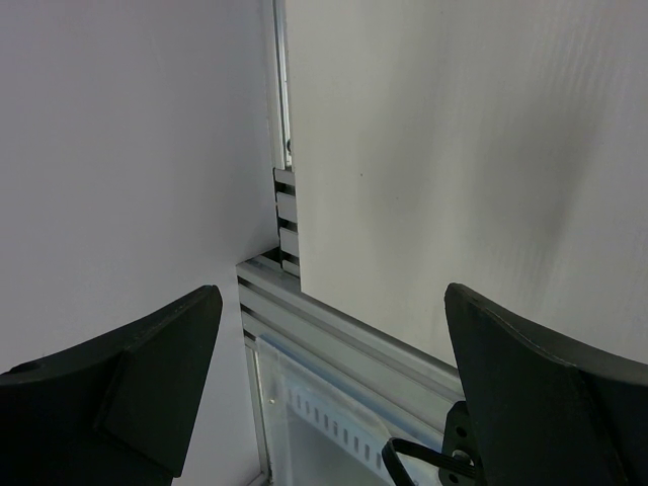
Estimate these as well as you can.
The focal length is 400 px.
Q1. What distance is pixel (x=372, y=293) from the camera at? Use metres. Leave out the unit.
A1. 0.248

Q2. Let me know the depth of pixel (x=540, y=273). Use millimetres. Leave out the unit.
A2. 172

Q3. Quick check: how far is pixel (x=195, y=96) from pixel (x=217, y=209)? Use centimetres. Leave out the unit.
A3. 8.7

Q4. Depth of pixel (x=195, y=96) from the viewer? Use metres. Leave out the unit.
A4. 0.281

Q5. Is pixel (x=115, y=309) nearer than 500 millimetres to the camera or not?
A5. Yes

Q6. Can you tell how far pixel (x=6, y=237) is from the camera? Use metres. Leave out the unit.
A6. 0.224

